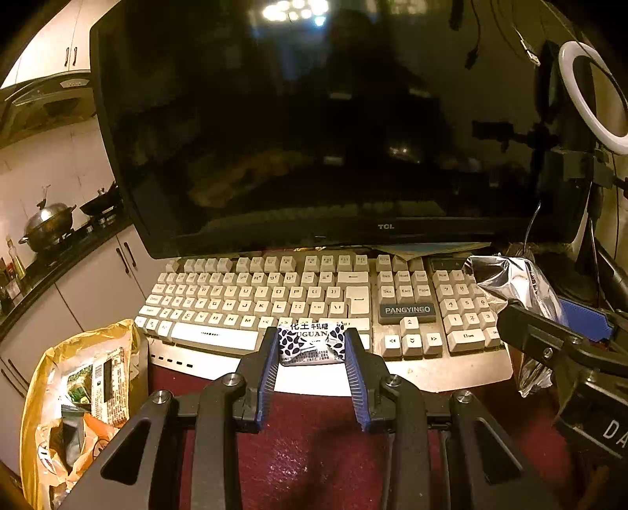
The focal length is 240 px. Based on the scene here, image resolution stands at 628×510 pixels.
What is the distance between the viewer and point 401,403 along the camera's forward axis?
65 mm

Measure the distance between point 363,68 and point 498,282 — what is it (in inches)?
8.39

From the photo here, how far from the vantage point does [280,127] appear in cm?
21.1

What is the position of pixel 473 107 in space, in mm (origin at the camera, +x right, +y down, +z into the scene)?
(169, -169, 163)

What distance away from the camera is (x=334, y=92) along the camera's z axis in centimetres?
18.3

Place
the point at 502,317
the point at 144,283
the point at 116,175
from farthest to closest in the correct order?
the point at 144,283, the point at 116,175, the point at 502,317

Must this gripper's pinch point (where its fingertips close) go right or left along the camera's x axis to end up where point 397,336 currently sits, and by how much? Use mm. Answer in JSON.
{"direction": "right", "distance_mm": 74}

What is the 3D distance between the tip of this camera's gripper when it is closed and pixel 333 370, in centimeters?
8.4

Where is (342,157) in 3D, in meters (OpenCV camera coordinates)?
(0.033, -0.115, 0.224)

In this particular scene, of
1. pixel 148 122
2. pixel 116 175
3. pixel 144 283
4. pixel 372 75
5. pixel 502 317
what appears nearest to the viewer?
pixel 502 317

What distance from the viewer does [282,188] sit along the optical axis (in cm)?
25.2

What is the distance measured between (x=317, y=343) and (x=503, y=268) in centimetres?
10.3

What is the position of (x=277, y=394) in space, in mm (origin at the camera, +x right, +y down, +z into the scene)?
(-28, 105, 184)

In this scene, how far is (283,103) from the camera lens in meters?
0.195

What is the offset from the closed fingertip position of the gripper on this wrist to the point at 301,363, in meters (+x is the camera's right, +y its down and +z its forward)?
(-0.004, 0.010, -0.021)

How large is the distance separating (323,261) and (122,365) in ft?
0.832

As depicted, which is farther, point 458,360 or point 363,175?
point 363,175

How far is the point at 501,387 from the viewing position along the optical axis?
0.142 m

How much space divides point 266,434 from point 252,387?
0.380 ft

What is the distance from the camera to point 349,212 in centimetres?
26.0

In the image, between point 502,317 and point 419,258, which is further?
point 419,258

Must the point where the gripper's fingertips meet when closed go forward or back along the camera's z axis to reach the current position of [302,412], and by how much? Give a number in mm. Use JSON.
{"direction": "forward", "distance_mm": 37}

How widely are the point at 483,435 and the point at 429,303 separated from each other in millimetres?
181

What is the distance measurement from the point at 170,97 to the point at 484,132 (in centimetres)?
35.1

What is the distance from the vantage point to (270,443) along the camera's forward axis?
14.5cm

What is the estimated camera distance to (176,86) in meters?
0.179
